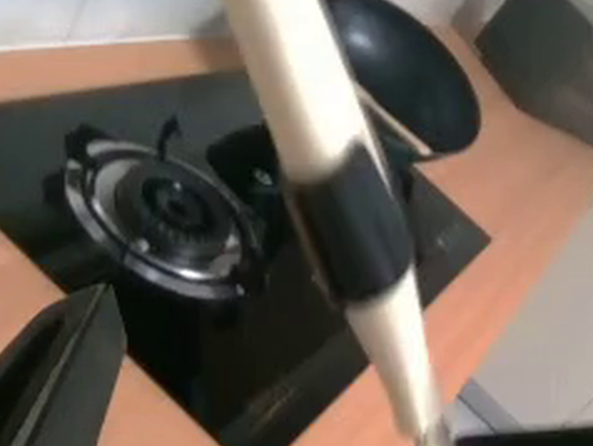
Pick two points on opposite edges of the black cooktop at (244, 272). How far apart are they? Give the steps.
Physical size ~ 38.2 cm
Edges: (63, 95), (353, 379)
Size in the image = sqrt((353 - 63)**2 + (379 - 95)**2) = 406 px
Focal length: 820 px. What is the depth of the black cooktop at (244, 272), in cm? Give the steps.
Depth = focal length * physical size / size in the image = 820 * 38.2 / 406 = 77.2 cm
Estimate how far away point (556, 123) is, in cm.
168.3
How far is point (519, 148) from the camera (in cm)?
148.6
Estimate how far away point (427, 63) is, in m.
1.12
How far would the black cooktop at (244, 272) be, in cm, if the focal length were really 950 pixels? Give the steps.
Depth = focal length * physical size / size in the image = 950 * 38.2 / 406 = 89.4 cm
